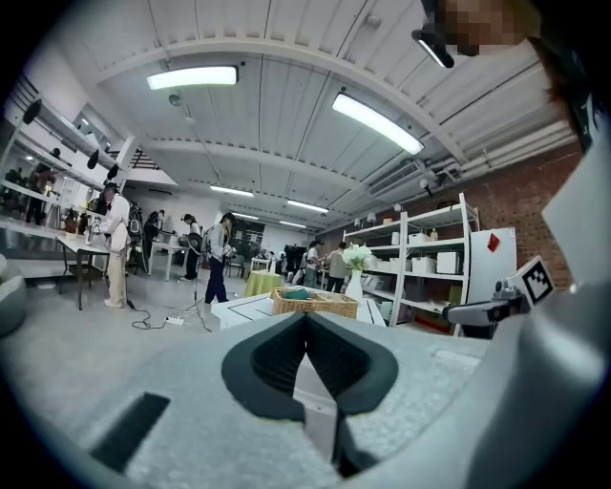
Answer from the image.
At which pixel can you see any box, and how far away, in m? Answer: (312, 303), 0.5 m
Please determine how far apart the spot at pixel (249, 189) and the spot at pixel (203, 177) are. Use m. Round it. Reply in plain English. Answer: I'd say 1.5 m.
